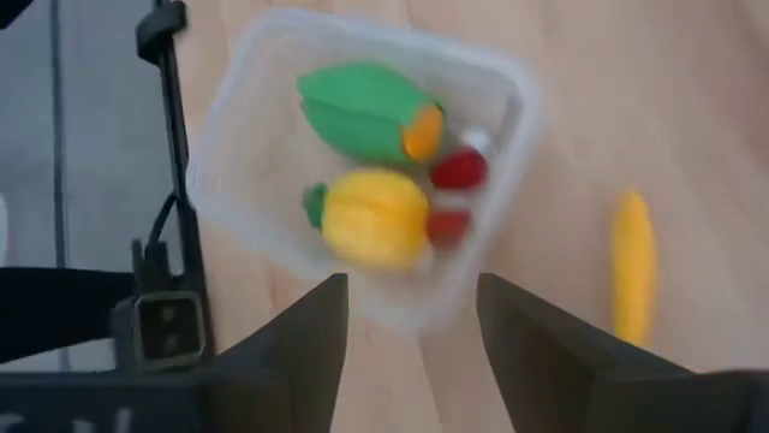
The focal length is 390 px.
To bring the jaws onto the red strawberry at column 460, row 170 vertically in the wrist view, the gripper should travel 0.4 in up.
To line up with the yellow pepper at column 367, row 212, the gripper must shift left.
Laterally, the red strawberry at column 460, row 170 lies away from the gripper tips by 1.1 in right.
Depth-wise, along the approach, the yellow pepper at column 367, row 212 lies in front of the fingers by 2.7 in.
